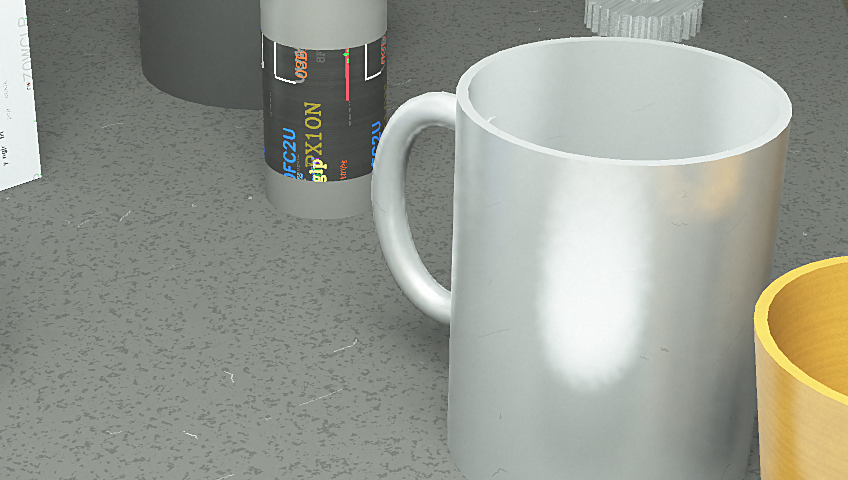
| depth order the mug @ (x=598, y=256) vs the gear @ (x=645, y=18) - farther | The gear |
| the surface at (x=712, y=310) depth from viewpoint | 17.1 in |
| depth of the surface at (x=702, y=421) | 17.7 in |
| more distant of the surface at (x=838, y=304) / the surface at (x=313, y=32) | The surface at (x=313, y=32) |
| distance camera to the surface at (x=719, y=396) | 17.7 in |
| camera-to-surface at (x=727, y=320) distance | 17.3 in |
